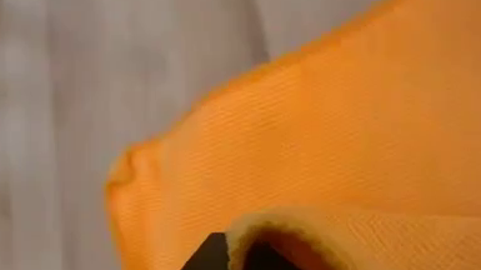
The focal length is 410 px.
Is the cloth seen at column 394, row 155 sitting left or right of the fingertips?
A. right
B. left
A

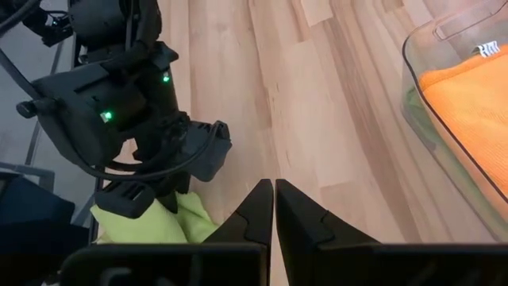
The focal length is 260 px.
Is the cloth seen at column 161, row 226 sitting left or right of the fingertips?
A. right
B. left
B

